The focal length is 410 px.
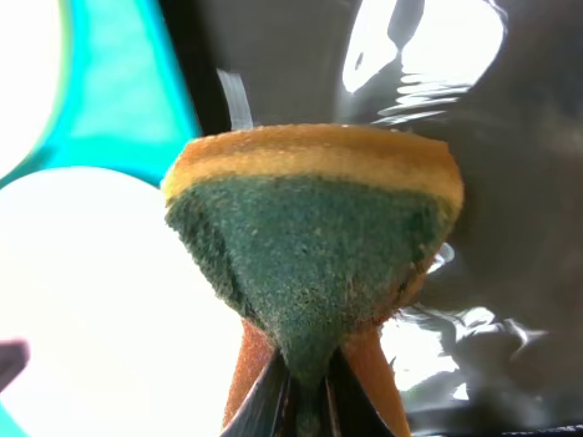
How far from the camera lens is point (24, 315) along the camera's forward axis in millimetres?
261

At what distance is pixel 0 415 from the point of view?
0.280 m

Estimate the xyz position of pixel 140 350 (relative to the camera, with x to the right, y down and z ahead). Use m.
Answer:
(-0.089, 0.078, 0.243)

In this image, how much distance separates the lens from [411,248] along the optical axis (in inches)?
3.47

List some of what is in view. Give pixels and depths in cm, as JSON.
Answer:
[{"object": "black tray", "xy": [572, 157], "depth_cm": 15.4}, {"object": "blue tray", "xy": [117, 98], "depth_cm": 21.0}]

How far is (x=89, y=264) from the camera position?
9.41 inches

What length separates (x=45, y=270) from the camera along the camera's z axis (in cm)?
24.9

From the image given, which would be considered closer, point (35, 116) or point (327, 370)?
point (327, 370)

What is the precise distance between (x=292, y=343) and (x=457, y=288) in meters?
0.122

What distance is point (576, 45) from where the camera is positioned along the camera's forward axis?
0.480 feet

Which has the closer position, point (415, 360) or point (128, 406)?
point (415, 360)

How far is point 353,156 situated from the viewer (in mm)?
88

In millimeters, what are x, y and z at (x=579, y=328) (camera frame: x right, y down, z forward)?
(124, 47, 167)

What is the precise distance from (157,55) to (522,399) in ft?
0.778

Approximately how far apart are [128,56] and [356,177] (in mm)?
166

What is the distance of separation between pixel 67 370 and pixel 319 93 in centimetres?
23.4

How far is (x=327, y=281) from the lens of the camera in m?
0.086

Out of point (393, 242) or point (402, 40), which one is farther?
point (402, 40)
